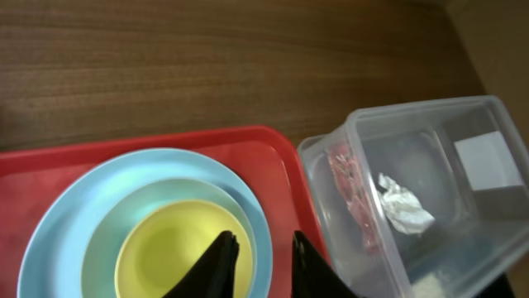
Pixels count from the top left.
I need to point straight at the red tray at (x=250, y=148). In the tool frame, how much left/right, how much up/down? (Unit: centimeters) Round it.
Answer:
left 2 cm / down 6 cm
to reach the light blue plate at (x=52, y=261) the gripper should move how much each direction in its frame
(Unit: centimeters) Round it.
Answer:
left 15 cm / down 8 cm / forward 6 cm
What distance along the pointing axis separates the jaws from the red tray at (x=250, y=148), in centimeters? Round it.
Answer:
19 cm
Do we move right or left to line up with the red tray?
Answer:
left
